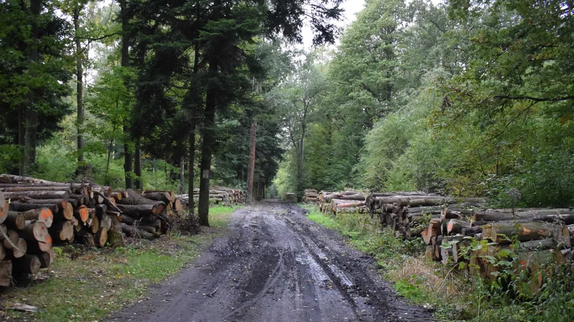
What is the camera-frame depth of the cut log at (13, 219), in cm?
647.7
